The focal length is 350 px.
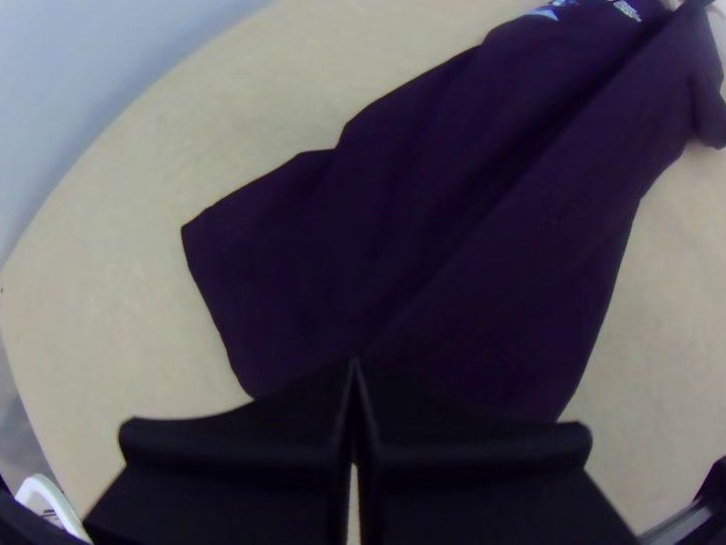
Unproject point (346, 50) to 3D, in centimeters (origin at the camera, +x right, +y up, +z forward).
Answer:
(-1.3, 19.9, 26.7)

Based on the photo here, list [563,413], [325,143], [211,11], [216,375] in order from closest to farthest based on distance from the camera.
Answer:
[563,413] → [216,375] → [325,143] → [211,11]

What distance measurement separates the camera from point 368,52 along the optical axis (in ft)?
0.869

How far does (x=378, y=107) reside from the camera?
0.222m

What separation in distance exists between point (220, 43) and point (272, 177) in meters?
0.219

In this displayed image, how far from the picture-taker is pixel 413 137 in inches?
8.45

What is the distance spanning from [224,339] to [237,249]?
54mm

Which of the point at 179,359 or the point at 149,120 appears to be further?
the point at 149,120

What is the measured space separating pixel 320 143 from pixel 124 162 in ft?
0.625

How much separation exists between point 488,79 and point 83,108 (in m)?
0.398

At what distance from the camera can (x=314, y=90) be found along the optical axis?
0.256 meters

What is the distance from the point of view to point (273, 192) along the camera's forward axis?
207 millimetres

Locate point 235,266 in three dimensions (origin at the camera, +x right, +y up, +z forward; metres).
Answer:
(-0.076, 0.003, 0.197)

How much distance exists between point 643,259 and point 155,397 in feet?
1.222

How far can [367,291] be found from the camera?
0.189m

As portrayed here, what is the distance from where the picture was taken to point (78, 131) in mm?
266

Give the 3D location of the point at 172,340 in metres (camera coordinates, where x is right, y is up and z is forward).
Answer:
(-0.131, -0.047, 0.211)

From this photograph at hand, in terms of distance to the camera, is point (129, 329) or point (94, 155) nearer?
point (129, 329)

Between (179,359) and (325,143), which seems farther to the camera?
(325,143)

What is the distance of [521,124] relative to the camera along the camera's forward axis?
0.661ft

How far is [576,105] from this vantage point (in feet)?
0.651

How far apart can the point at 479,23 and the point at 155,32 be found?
1.120 ft

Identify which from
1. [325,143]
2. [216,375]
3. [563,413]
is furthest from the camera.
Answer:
[325,143]
